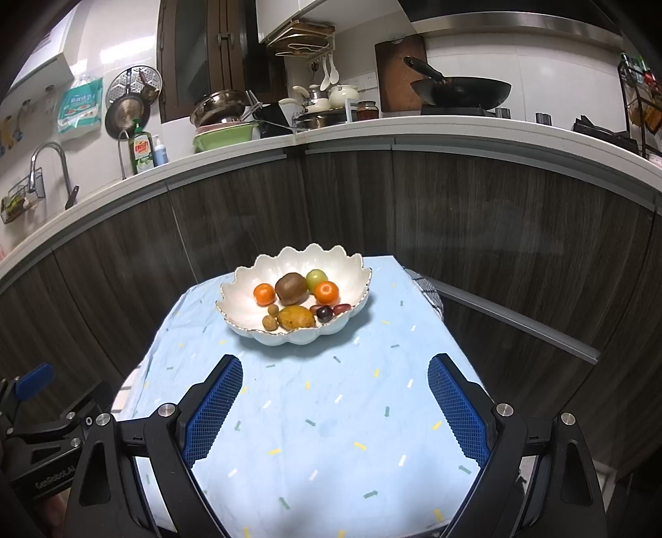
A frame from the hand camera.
the spot at pixel (422,492) z distance from camera ... 18.5 cm.
distance between the spot at pixel (337,72) and the spot at pixel (241,484) ... 150.3 cm.
farther from camera (the spot at pixel (277,418) vs the spot at pixel (337,72)) ... The spot at pixel (337,72).
the spot at pixel (241,484) distance to camera ... 20.8 cm.
depth at the spot at pixel (437,121) ... 38.8 cm.
the spot at pixel (127,364) depth (from camera) ... 58.9 cm.
